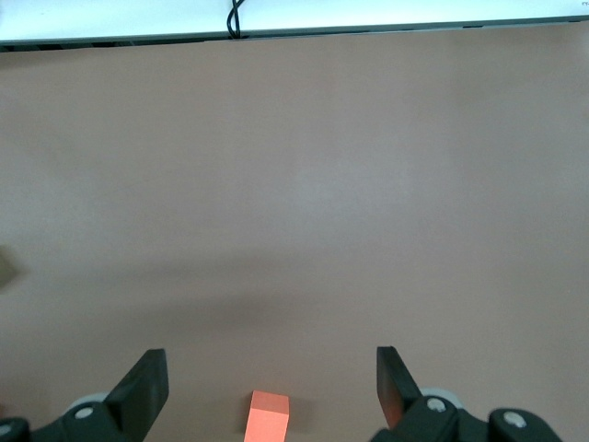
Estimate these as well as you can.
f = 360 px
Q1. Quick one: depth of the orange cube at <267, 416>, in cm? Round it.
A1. 56 centimeters.

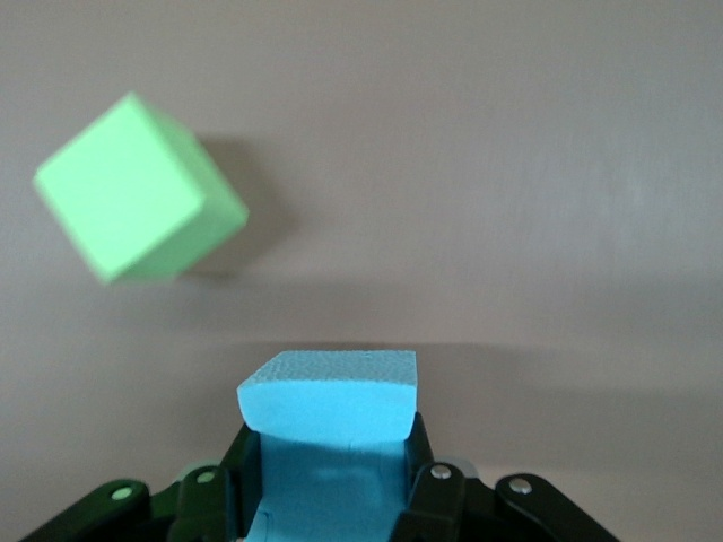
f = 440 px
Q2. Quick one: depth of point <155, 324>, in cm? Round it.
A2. 26 centimeters.

